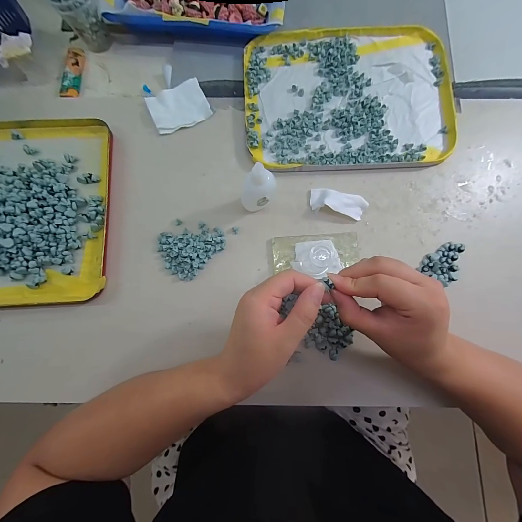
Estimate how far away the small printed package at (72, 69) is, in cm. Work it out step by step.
Opposite edges: (77, 48), (68, 97)
Physical size ≈ 7.2 cm
Apparent size = sqrt((77 - 68)^2 + (97 - 48)^2) = 50 px
Focal length ≈ 240 px
Distance = focal length * physical size / apparent size = 240 * 7.2 / 50 = 34.6 cm
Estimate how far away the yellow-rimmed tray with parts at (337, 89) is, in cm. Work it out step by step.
Opposite edges: (244, 106), (454, 96)
Physical size ≈ 28.7 cm
Apparent size = sqrt((454 - 244)^2 + (106 - 96)^2) = 210 px
Distance = focal length * physical size / apparent size = 240 * 28.7 / 210 = 32.8 cm
